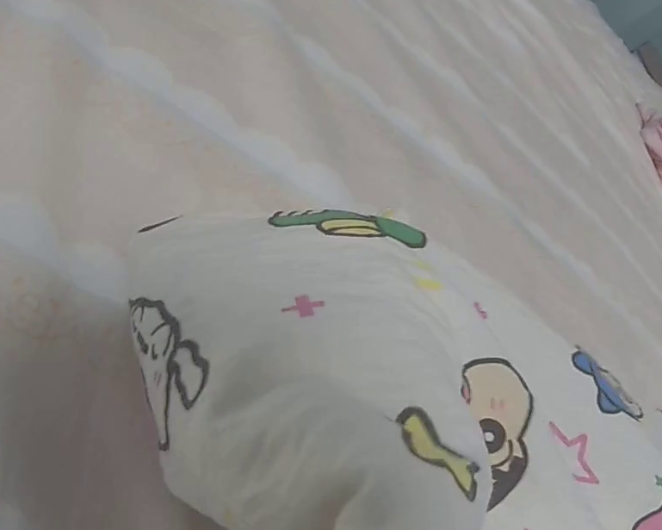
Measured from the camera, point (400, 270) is 10.8 cm away.
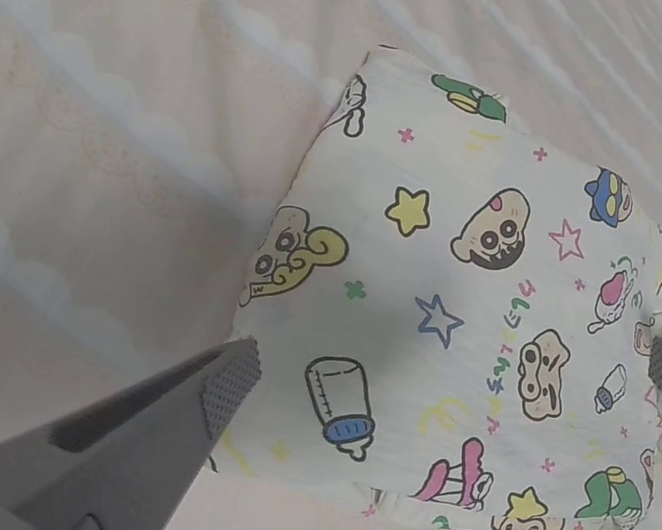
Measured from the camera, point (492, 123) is 19.5 cm away.
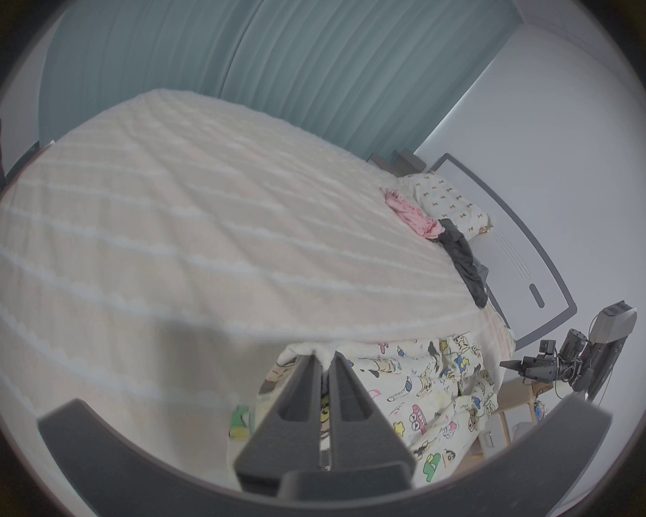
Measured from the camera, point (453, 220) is 95.0 cm away.
